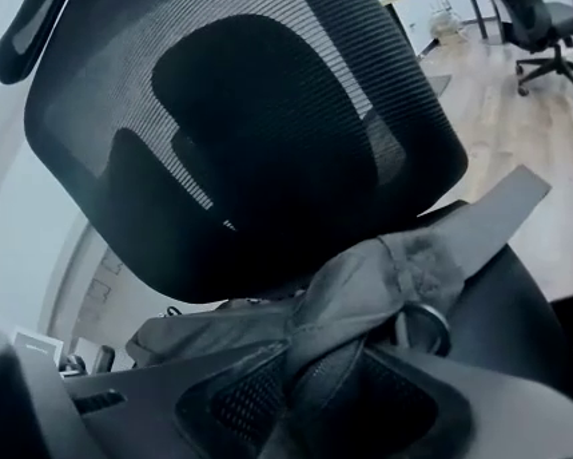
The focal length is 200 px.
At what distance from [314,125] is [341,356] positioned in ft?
0.506

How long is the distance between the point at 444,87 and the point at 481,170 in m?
0.921

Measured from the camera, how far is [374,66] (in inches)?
4.34

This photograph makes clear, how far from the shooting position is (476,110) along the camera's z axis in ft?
2.382

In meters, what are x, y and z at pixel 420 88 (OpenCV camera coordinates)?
(0.093, -0.107, 0.113)

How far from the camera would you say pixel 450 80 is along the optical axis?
99.4 centimetres

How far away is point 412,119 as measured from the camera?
0.424ft

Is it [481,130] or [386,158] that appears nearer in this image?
[386,158]

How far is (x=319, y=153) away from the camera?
0.160 meters

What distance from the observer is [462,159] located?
0.500 feet

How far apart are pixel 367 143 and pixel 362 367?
0.157 meters

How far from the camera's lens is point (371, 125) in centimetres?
14.1

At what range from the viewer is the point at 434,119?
0.126 metres

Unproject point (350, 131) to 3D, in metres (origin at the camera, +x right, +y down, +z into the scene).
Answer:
(0.048, -0.078, 0.147)

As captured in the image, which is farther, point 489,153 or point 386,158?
point 489,153

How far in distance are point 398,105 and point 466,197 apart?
72.4 cm
